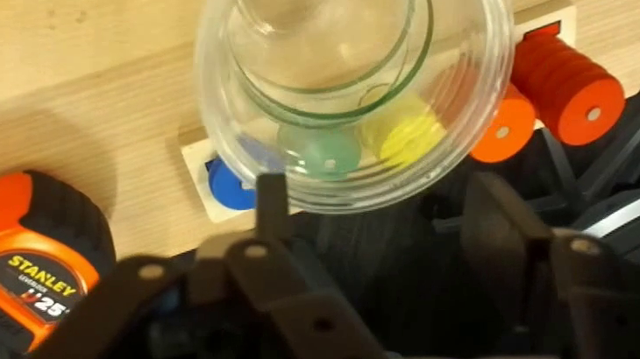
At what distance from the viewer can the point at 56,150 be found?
0.29 metres

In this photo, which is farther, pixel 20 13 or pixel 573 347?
pixel 20 13

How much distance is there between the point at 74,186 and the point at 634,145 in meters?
1.49

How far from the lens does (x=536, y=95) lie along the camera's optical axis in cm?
30.1

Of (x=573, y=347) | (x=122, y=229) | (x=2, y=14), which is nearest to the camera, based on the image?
(x=573, y=347)

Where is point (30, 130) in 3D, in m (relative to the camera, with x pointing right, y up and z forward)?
(-0.132, 0.023, 0.286)

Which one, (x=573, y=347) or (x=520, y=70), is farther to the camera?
(x=520, y=70)

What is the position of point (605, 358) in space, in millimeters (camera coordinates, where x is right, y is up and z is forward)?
(38, -24, 89)

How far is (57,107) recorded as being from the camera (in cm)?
28.4

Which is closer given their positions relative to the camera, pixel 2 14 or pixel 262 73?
pixel 2 14

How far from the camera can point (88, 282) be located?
0.28m

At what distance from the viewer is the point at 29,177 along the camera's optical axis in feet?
0.91

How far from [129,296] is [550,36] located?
27.5 cm

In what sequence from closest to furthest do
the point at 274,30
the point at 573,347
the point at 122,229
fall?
the point at 573,347 < the point at 274,30 < the point at 122,229

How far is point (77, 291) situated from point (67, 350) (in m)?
0.20

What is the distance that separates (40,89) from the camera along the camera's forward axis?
277 millimetres

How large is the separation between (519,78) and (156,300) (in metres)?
0.25

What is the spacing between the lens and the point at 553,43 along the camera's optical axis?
31.4cm

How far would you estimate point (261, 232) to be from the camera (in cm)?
13.4

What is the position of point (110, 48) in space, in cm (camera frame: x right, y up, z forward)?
(-9.2, 5.7, 27.6)

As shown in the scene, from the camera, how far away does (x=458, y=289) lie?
5.262 ft

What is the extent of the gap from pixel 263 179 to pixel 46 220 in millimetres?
144

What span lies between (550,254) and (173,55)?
0.676 feet
